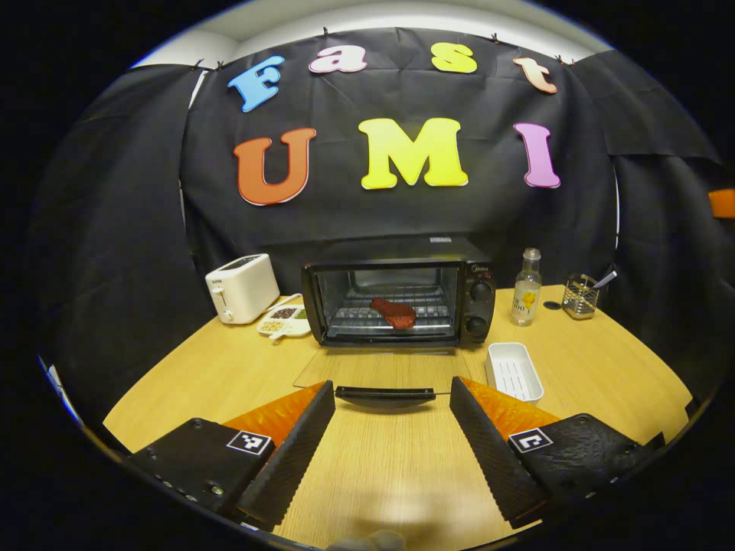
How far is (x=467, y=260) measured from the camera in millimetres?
369

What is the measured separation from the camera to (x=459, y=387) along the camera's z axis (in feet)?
0.396

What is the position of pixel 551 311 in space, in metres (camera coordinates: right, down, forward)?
(0.463, 0.104, 0.485)

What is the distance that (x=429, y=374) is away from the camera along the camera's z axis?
14.58 inches

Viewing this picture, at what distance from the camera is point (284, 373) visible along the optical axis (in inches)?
16.07

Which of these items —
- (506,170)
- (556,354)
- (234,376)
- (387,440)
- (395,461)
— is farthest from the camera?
(506,170)

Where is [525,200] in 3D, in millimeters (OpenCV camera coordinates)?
(528, -299, 668)

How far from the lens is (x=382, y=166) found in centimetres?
71.2

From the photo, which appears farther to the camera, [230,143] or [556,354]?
[230,143]

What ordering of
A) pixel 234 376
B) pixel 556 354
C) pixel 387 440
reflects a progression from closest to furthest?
pixel 387 440 < pixel 556 354 < pixel 234 376

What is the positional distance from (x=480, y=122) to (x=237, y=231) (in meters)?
0.958

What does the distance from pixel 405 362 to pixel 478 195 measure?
0.622 m

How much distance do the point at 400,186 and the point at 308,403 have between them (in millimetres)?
738

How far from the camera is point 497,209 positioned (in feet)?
2.280

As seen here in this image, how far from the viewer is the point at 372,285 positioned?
651mm

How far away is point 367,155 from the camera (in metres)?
0.707

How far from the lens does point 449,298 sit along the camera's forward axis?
1.499 ft

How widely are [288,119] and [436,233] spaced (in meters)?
0.721

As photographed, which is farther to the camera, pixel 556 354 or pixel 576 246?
pixel 576 246

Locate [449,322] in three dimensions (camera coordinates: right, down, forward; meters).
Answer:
(0.153, 0.102, 0.437)

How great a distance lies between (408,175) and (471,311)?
544mm

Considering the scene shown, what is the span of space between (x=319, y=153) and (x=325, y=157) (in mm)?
30

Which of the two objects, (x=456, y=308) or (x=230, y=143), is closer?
(x=456, y=308)
